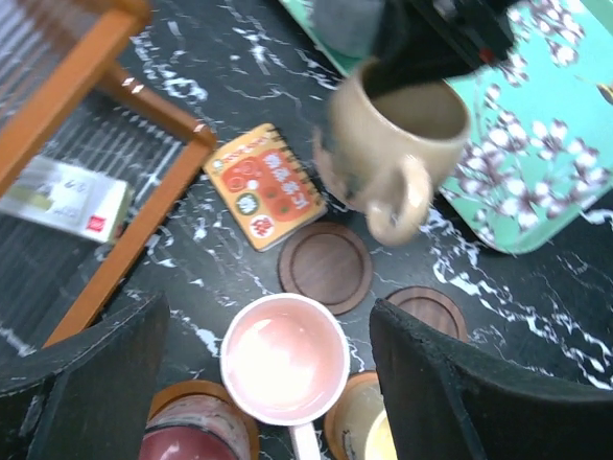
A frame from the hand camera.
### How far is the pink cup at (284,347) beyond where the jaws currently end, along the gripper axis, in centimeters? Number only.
9.1

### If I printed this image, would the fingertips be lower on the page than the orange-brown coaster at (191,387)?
no

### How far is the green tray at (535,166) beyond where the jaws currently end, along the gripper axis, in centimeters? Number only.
25.9

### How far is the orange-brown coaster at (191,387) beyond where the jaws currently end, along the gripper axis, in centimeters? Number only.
5.7

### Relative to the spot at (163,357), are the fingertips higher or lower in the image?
higher

